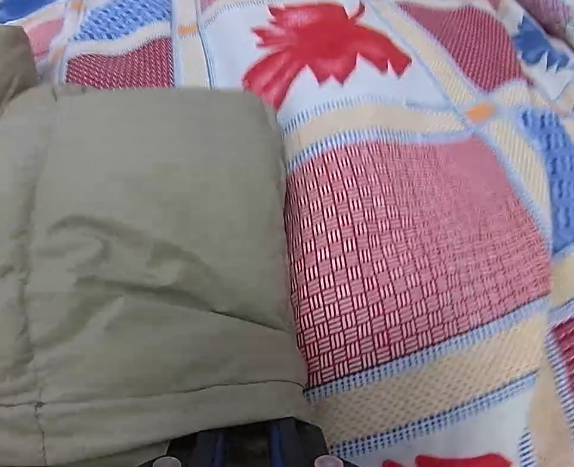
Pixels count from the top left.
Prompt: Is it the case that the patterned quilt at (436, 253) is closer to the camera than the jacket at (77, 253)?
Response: no

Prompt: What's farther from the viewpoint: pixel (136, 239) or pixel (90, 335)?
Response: pixel (136, 239)

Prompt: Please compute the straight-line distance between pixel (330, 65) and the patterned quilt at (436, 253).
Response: 0.131 meters

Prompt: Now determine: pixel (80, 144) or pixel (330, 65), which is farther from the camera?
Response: pixel (330, 65)

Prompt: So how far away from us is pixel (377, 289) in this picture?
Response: 0.133 meters

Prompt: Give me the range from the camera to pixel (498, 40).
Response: 0.239 meters

